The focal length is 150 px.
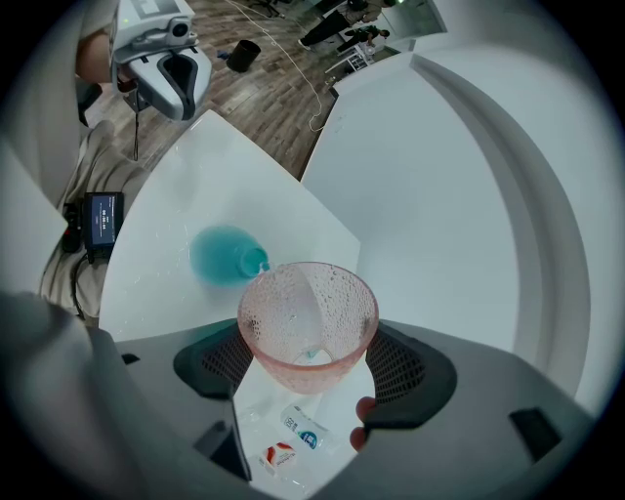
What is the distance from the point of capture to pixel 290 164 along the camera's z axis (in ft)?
4.050

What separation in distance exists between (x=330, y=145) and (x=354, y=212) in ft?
2.977

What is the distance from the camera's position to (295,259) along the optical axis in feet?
1.117

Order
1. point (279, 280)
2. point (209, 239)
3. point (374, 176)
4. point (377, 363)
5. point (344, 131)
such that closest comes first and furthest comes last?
point (377, 363) < point (279, 280) < point (209, 239) < point (374, 176) < point (344, 131)

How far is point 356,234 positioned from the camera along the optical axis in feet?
2.232

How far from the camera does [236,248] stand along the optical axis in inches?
4.70

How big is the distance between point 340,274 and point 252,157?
0.287 m

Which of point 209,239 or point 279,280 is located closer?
point 279,280

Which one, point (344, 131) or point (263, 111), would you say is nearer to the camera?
point (263, 111)

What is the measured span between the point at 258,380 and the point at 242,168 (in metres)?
0.445

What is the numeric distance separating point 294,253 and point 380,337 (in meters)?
0.285

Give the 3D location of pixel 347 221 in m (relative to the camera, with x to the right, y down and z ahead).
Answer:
(0.196, -0.133, 0.750)

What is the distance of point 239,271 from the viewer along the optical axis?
4.55 inches

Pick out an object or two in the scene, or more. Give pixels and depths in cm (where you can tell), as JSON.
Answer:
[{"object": "container", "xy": [222, 256]}, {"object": "cup", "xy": [308, 327], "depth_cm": 11.1}]

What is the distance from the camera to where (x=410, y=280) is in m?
0.460

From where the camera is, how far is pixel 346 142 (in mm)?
1096

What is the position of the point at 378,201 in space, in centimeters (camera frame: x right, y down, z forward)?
(33.9, -22.2, 67.5)

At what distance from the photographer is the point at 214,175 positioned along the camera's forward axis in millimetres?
211
